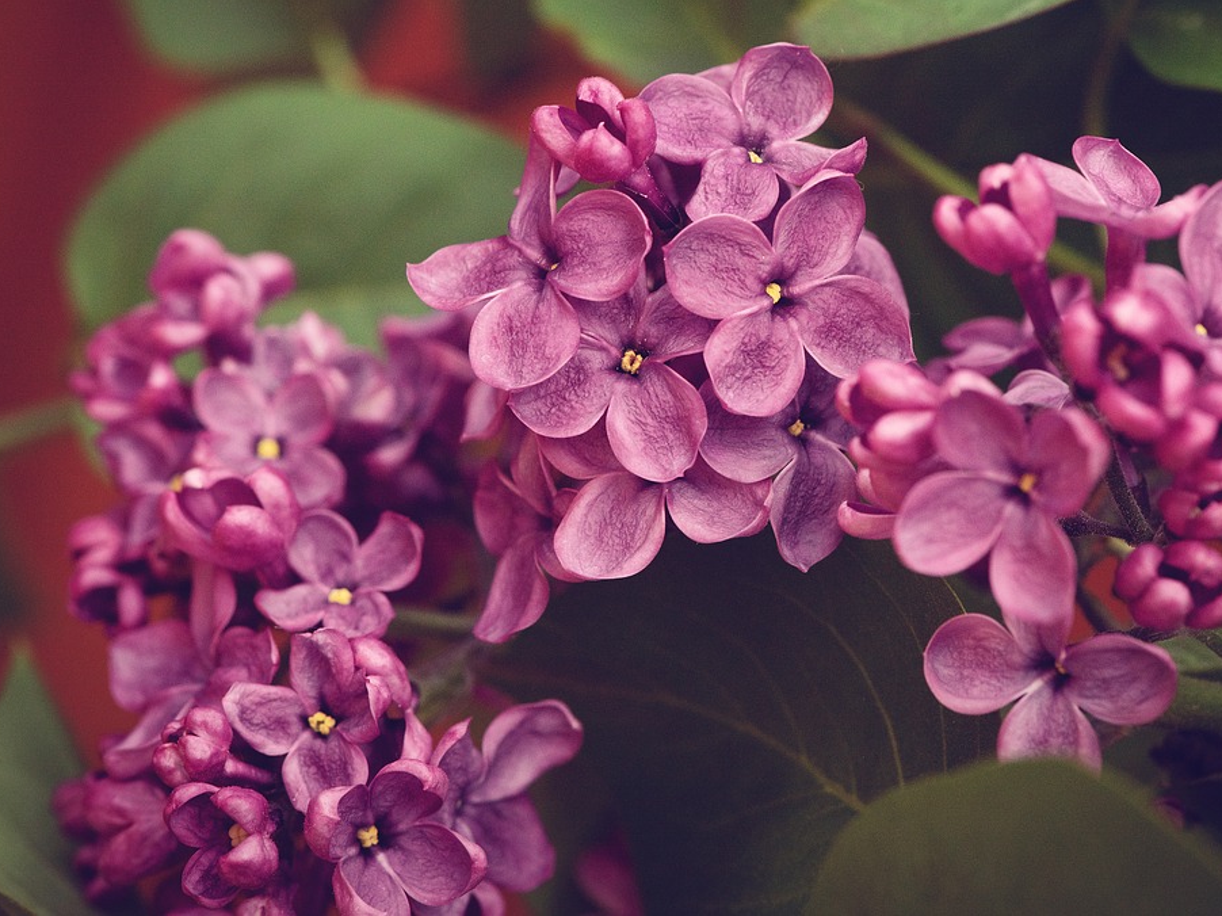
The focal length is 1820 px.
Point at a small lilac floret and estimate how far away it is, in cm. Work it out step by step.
Location: (1047, 682)
Edge pixels: (923, 664), (1171, 699)
Size in the image = √((1171 − 923)² + (699 − 664)²) = 250 px
Actual size ≈ 1.7 cm
Distance = focal length × actual size / size in the image = 1820 × 1.7 / 250 = 12.4 cm
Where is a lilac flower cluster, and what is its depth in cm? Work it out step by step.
Location: (1085, 434)
Edge pixels: (1001, 752), (1153, 174)
Size in the image = √((1153 − 1001)² + (752 − 174)²) = 598 px
Actual size ≈ 3.9 cm
Distance = focal length × actual size / size in the image = 1820 × 3.9 / 598 = 11.9 cm
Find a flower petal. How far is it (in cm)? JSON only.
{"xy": [978, 664], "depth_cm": 12.1}
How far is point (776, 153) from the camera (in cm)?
12.9
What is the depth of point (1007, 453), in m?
0.114
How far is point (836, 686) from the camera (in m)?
0.140
